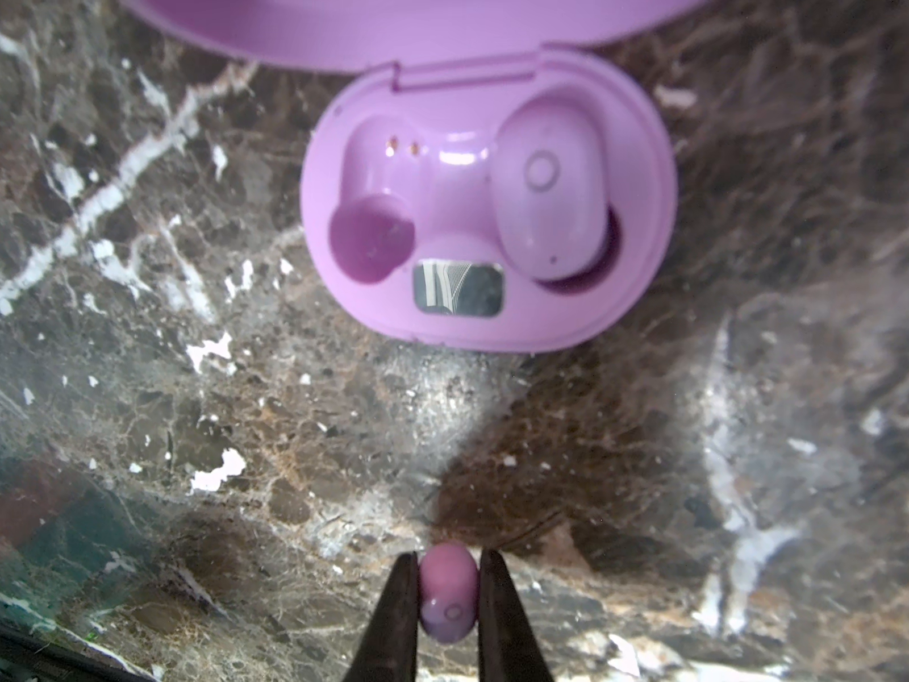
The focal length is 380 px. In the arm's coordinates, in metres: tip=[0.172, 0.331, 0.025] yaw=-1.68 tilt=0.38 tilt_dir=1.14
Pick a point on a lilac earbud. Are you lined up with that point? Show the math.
Lilac earbud: at (449, 593)
Spot straight below the gripper: (440, 572)
Gap right in the picture ≈ 0.005 m
Gap up in the picture ≈ 0.005 m, ignoring height (the point only appears below the landing spot because of the viewpoint)
Picture right, in the arm's axes = (cos(yaw), sin(yaw)) = (cos(-1.68), sin(-1.68)) = (-0.109, -0.994)
Picture up, in the arm's axes = (-sin(yaw), cos(yaw)) = (0.994, -0.109)
Move = gap right × picture right + gap up × picture up = 0.005 × (-0.109, -0.994) + 0.005 × (0.994, -0.109) = (0.004, -0.006) m
New position = tip + move = (0.172, 0.331) + (0.004, -0.006) = (0.176, 0.325) m
Distance to move = √(0.004² + (-0.006)²) = 0.007 m
Lined up (within 0.02 m)? 0.007 < 0.02, so yes
